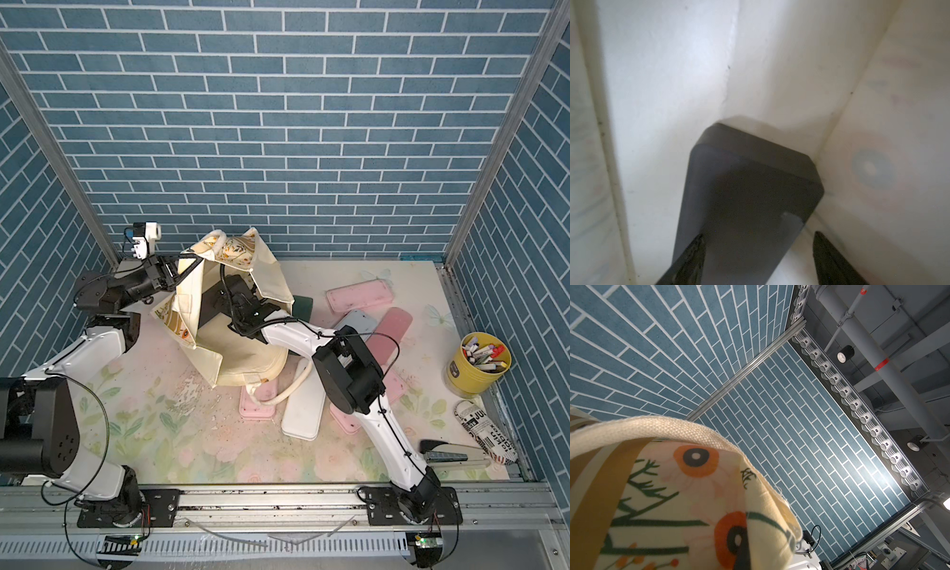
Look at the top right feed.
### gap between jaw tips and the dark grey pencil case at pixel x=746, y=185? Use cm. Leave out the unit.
3.4

